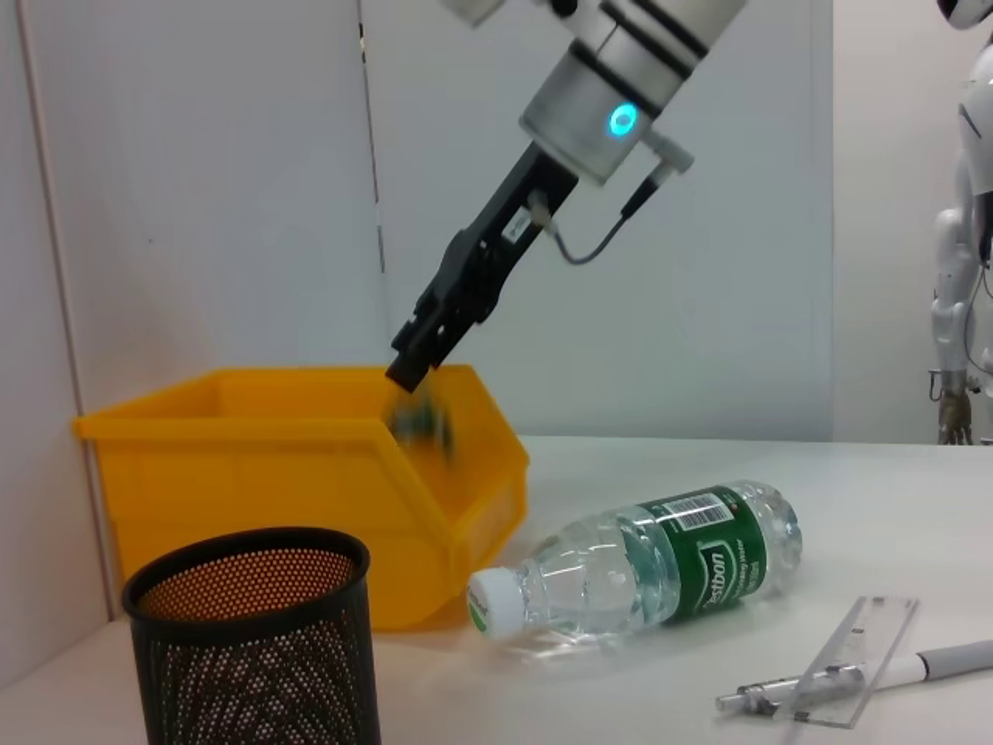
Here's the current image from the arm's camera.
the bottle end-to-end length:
179mm.
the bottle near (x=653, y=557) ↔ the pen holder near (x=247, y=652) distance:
225mm.
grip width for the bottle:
59mm.
